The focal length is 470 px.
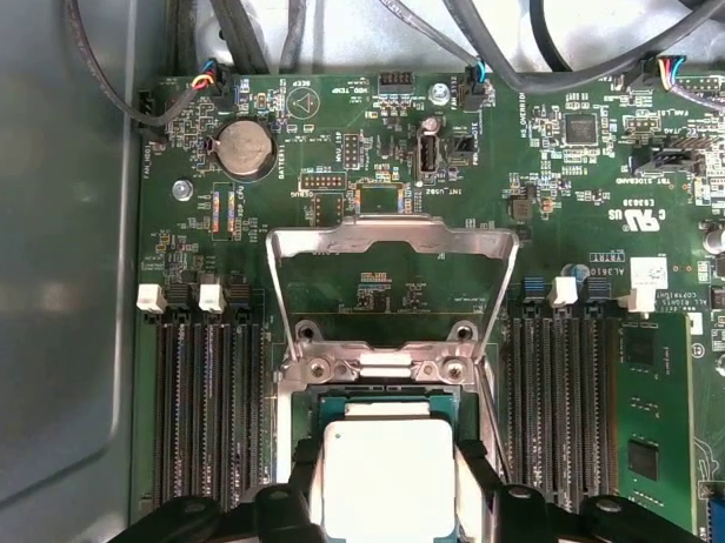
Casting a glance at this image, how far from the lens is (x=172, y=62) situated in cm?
18.9

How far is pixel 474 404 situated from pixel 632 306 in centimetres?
6.0

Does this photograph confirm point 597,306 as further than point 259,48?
No

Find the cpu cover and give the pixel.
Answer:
(390, 236)

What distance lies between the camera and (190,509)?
9.9 centimetres

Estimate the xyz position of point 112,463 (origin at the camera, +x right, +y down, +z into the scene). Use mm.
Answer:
(-85, 65, 155)

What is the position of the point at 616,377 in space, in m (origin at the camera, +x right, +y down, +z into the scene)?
(0.086, 0.036, 0.156)

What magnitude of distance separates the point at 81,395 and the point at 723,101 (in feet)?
0.797

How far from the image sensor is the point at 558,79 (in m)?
0.165

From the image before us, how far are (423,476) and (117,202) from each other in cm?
14.0

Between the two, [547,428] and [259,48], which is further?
[259,48]

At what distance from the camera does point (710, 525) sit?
0.159 meters

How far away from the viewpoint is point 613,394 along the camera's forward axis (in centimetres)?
15.7

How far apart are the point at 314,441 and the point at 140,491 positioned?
6.8 cm

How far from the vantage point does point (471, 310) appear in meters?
0.166

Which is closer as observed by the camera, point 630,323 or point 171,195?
point 630,323

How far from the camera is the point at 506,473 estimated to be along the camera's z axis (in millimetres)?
158

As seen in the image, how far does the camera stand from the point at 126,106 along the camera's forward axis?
15.2 cm
